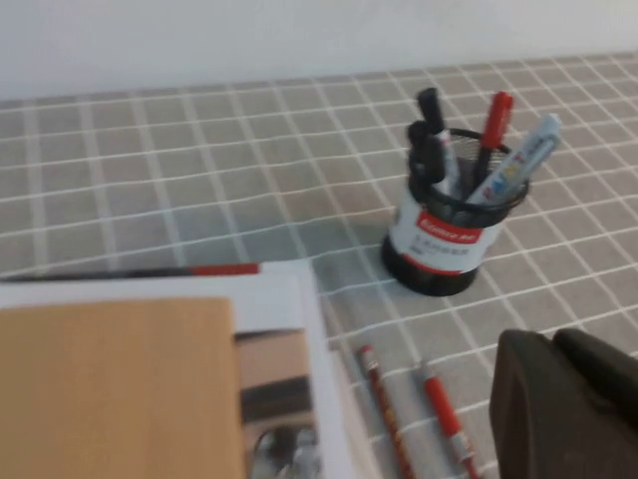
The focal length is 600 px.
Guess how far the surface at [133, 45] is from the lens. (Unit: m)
0.59 m
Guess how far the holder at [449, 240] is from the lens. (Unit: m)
0.44 m
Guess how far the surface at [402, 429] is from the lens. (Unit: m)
0.40 m
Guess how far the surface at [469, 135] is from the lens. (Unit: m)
0.46 m
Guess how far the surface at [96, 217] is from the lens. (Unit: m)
0.50 m
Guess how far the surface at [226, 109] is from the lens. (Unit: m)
0.62 m
